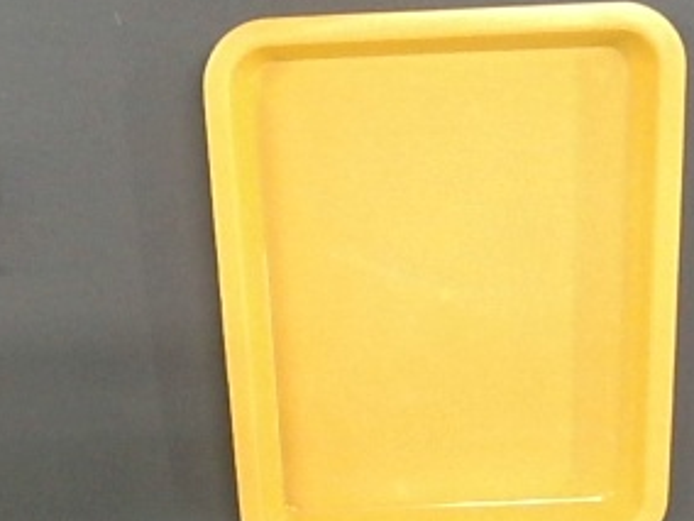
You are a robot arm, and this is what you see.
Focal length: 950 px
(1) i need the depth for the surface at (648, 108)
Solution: approximately 21.3 in
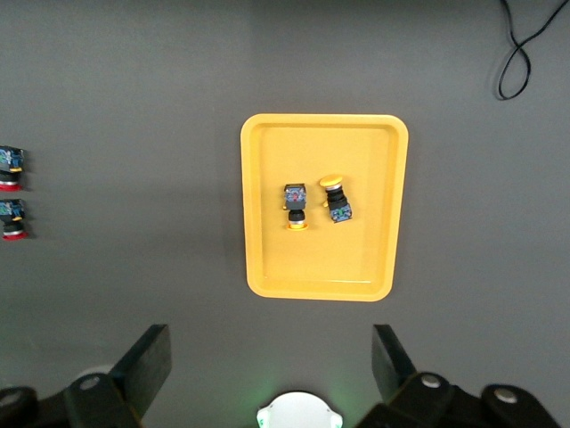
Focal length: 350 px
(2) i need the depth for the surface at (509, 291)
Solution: approximately 25.2 in
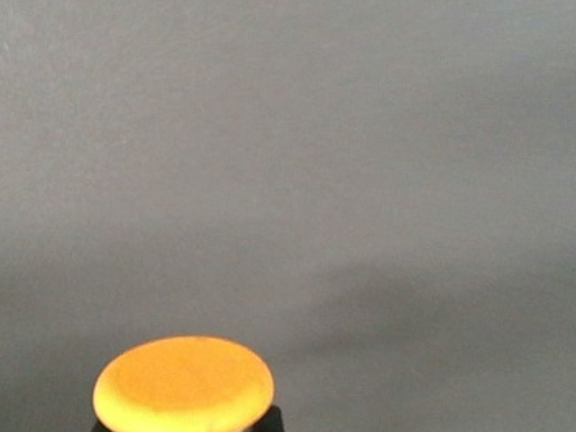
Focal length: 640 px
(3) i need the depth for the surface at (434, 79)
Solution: approximately 9.0 in
